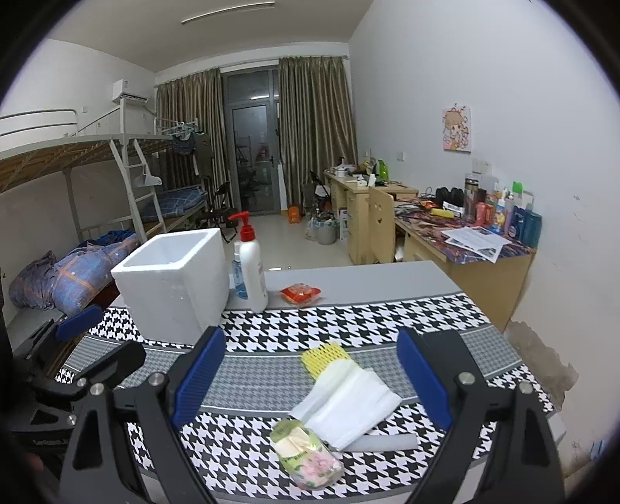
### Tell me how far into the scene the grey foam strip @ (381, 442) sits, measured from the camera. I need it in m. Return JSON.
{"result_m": 0.21}

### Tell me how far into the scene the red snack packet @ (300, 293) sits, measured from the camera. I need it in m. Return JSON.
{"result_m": 0.48}

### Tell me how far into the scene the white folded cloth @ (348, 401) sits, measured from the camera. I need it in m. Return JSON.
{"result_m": 0.26}

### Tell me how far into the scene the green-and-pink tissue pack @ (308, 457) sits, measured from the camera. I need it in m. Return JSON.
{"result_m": 0.19}

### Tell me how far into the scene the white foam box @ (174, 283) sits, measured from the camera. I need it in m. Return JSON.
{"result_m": 0.32}

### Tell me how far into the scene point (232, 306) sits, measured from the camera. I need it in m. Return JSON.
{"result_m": 0.49}

